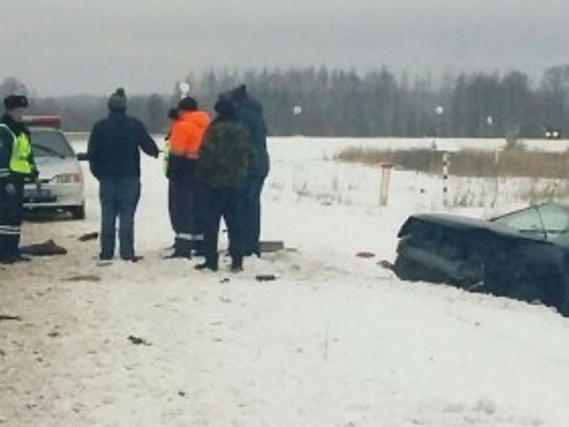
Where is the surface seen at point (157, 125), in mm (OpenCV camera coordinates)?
(-7515, -5269, 77762)

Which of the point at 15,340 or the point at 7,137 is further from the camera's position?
the point at 7,137

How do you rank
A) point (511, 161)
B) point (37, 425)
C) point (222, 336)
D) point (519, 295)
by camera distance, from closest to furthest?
point (37, 425) < point (222, 336) < point (519, 295) < point (511, 161)

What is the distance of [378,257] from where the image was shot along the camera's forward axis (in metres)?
17.3

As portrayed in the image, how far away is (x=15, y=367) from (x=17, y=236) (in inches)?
230

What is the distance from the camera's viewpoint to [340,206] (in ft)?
83.0

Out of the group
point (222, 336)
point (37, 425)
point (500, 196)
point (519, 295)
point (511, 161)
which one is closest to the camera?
point (37, 425)

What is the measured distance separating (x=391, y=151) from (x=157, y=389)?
40.6 meters

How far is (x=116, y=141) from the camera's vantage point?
48.5 ft

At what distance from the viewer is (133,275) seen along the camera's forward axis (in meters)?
13.6

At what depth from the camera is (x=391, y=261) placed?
16.8 m

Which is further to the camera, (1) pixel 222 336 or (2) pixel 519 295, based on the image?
(2) pixel 519 295

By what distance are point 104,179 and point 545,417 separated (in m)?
7.74

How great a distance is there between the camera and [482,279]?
1327 centimetres

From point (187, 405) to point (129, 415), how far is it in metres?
0.42

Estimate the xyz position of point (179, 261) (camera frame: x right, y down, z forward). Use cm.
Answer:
(-117, 54, 1473)

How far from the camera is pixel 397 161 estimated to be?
43.2 metres

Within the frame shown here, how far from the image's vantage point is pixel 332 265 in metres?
15.1

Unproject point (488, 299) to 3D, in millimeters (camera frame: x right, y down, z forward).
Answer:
(2006, 852, 12582)

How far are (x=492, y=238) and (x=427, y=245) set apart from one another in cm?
77

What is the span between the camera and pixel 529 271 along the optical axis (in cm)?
1312

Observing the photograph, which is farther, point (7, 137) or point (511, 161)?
point (511, 161)

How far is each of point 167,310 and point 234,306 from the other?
586mm
